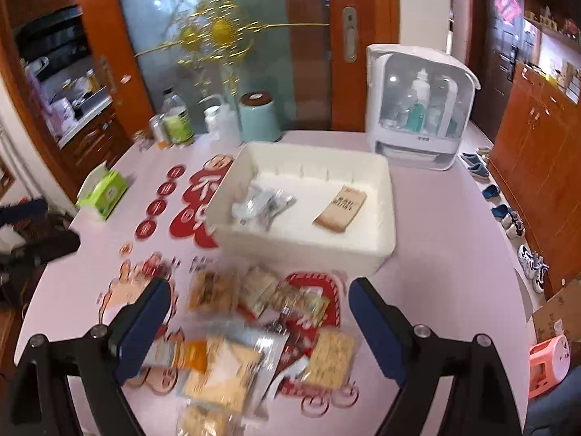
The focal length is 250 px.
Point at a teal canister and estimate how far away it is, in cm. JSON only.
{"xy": [259, 115], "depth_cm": 60.8}
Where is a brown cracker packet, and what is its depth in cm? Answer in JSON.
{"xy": [343, 206], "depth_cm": 47.0}
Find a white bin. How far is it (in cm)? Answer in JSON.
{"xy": [299, 244], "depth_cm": 35.6}
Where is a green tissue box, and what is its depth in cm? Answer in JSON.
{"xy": [103, 192], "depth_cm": 54.3}
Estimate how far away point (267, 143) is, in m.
0.528
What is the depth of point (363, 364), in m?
0.284
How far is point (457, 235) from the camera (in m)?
0.394
